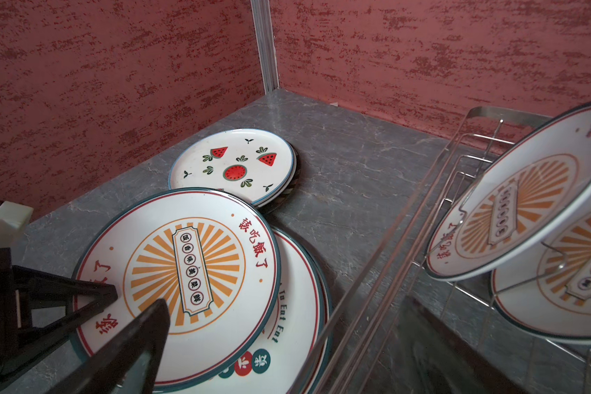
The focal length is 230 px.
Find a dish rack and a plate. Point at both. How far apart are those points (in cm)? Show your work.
Dish rack: pixel (363, 319), depth ~ 24.5 cm
Plate: pixel (218, 286), depth ~ 25.1 cm
Offset across the image ~ 15.7 cm
Depth offset = 25.1 - 24.5 = 0.6 cm
Straight-line distance = sqrt(offset across the image**2 + depth offset**2) = sqrt(15.7**2 + 0.6**2) = 15.7 cm
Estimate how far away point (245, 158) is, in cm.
42.0
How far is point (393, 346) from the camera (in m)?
0.225
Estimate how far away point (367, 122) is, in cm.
50.7
